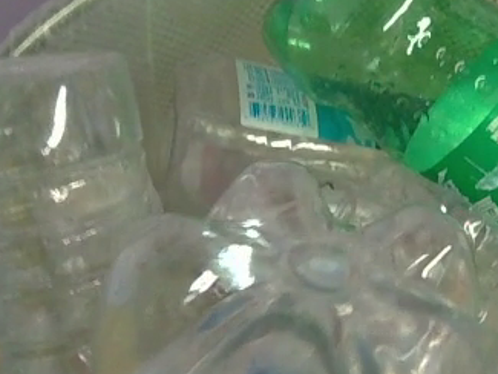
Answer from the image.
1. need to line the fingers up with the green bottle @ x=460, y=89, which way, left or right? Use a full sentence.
To center on the green bottle @ x=460, y=89, the arm must translate right.
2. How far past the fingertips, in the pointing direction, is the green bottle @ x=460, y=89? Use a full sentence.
Ignoring sideways offset, the green bottle @ x=460, y=89 is ahead of the fingertips along the gripper's pointing direction by 8.8 cm.
